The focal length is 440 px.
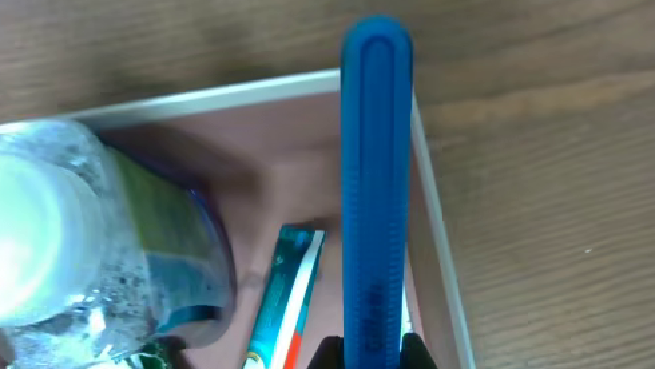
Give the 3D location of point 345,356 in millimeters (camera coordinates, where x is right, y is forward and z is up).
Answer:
(3, 68, -28)

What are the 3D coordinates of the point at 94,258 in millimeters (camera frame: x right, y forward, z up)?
(-60, 116, -19)

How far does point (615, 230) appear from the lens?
0.21m

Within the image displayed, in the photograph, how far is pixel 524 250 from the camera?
212mm

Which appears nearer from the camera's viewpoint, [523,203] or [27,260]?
[27,260]

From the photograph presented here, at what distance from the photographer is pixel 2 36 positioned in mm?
269

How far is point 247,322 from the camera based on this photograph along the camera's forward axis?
0.707 feet

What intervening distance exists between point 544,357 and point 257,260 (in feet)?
0.49

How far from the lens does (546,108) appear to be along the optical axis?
0.23m

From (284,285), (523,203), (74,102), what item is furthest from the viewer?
(74,102)

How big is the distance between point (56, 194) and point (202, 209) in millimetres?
103

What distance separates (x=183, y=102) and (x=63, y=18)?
0.17 metres

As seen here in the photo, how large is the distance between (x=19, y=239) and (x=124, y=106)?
6.3 centimetres

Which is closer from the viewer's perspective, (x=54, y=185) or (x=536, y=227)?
(x=54, y=185)

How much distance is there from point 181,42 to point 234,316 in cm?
15.7

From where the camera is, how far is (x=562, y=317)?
0.20m

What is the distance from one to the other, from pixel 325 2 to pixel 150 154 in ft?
0.45

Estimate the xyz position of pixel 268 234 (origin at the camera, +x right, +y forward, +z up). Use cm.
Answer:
(-3.0, 22.4, -2.6)

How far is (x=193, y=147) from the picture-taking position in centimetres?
18.6

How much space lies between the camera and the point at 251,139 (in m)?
0.19

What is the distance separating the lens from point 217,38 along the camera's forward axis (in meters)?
0.26

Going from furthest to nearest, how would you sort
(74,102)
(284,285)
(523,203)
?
(74,102) → (523,203) → (284,285)

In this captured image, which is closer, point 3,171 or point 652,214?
point 3,171
